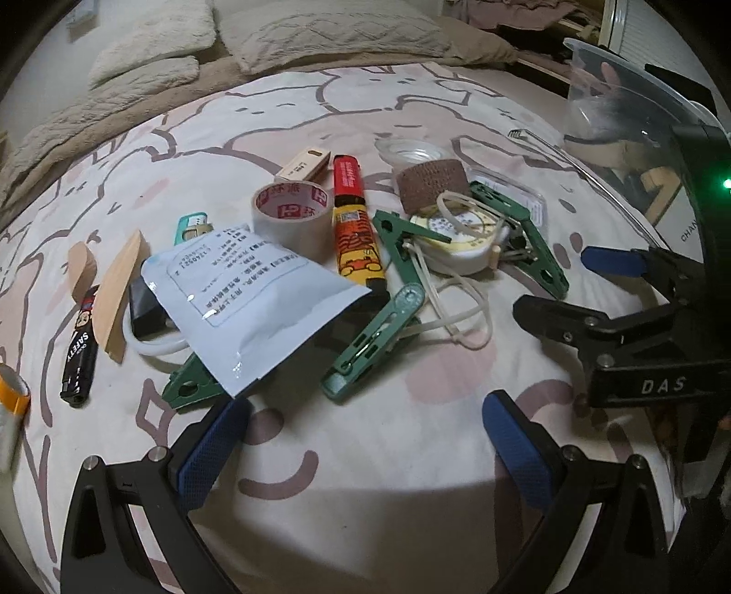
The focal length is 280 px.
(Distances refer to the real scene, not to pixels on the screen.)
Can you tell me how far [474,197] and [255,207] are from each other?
0.124 meters

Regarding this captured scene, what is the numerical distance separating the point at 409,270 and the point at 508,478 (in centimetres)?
10.4

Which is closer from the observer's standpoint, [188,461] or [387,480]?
[188,461]

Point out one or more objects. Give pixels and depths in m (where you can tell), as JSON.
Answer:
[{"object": "green clothes peg", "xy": [188, 384], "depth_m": 0.098}, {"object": "white foil pouch", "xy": [256, 297], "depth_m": 0.090}, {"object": "black lighter", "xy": [80, 343]}, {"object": "red-and-yellow tube", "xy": [354, 224], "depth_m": 0.148}]

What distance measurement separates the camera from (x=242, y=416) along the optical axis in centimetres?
9.6

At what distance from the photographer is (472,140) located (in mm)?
256

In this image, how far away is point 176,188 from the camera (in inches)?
7.72

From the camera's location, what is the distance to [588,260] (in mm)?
157

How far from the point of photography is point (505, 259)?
0.149 m

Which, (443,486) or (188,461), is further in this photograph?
(443,486)

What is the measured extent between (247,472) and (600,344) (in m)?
0.145

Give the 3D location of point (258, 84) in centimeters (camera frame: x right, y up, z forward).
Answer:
(-20.0, 44.1, 37.8)

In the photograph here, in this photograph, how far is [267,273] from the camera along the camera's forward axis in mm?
99

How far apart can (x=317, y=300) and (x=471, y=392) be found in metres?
0.072

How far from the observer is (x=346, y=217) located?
0.154 metres

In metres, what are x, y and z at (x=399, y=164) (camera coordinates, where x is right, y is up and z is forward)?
(0.024, 0.096, 0.162)

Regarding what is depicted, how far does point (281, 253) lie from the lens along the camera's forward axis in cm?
10.9

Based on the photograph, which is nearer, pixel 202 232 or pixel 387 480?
pixel 387 480
